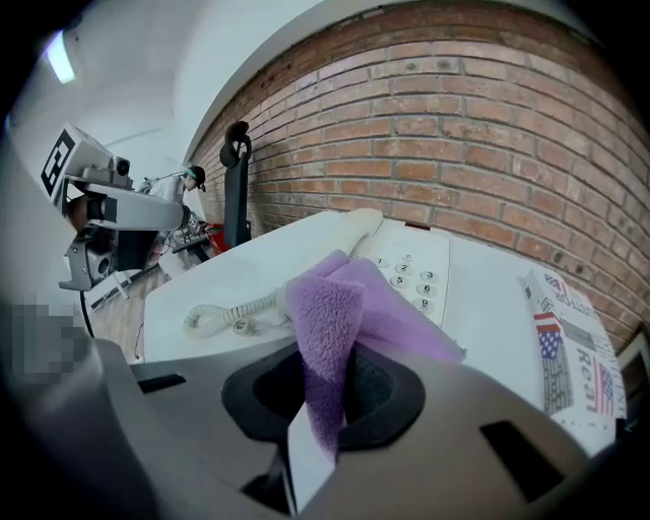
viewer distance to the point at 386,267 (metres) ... 0.168
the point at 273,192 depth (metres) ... 0.745
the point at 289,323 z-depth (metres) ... 0.159
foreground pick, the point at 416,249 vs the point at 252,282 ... point at 416,249
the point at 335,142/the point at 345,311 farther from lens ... point at 335,142
